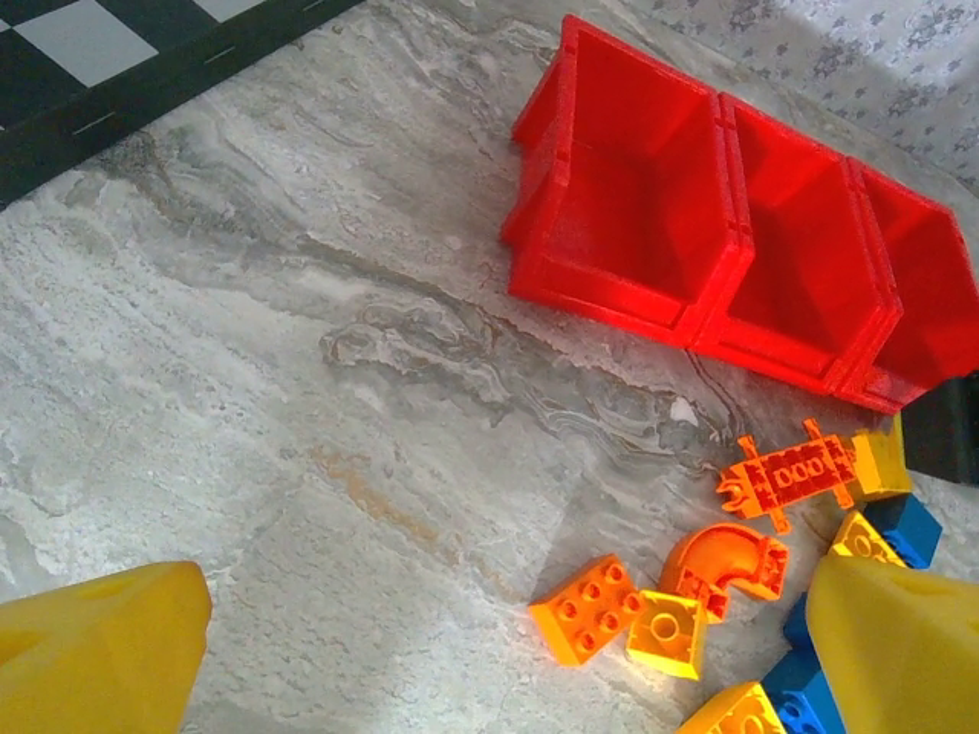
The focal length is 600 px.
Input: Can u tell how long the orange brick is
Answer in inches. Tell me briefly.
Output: Measured along its longest side, the orange brick is about 2 inches.
